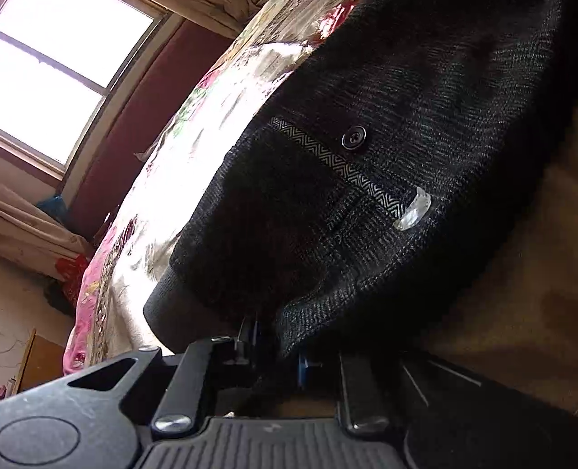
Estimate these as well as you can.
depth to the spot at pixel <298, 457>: 0.05 m
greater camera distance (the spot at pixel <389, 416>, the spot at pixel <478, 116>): the spot at pixel <478, 116>
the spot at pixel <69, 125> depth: 1.94 m
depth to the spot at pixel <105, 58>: 1.86 m
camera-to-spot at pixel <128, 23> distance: 1.82 m
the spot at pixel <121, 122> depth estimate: 1.85 m
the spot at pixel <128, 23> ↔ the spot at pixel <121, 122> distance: 0.78 m
